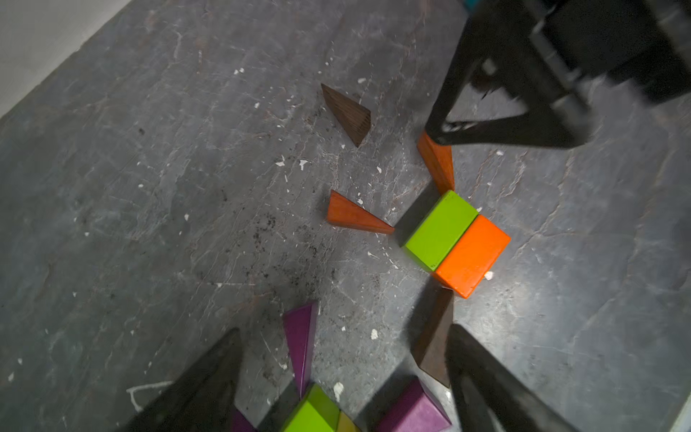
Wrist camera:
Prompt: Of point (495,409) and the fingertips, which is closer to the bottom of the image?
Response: point (495,409)

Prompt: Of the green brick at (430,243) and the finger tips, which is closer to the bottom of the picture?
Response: the finger tips

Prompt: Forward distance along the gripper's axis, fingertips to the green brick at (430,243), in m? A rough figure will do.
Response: approx. 0.10 m

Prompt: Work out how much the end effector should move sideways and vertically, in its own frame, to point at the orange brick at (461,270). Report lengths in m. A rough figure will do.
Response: 0.09 m to the right, 0.04 m down

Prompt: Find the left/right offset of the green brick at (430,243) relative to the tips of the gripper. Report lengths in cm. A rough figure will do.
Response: 7 cm to the right

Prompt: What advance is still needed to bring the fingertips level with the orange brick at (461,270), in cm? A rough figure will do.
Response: approx. 8 cm

